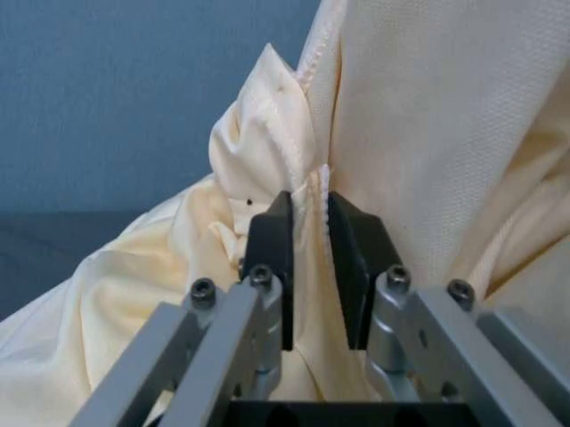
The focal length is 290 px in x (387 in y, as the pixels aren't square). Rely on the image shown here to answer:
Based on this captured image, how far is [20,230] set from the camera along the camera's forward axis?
32.9 cm

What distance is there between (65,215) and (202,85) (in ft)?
0.69

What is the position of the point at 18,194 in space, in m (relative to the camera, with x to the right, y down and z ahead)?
(-0.310, -0.018, 0.337)

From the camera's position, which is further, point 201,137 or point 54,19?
point 201,137

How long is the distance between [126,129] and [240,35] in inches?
6.13

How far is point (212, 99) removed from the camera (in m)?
0.34

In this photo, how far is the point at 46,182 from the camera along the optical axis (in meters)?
0.34

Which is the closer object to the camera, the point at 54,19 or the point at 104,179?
the point at 54,19

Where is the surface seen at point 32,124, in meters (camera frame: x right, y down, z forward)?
(-0.268, -0.073, 0.307)

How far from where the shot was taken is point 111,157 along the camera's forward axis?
0.34 meters

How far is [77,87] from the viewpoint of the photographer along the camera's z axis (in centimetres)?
30.3

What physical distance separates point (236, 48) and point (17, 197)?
0.948 feet

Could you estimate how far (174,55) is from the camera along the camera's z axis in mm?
312

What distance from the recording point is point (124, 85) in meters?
0.31

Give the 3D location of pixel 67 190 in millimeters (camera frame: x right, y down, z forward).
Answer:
(-262, -22, 348)

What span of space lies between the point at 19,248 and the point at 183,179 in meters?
0.18

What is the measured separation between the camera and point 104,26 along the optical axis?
0.28 m

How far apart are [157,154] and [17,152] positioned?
0.469 ft

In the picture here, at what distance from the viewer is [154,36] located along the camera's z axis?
29.8 cm

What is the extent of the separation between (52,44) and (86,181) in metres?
0.12
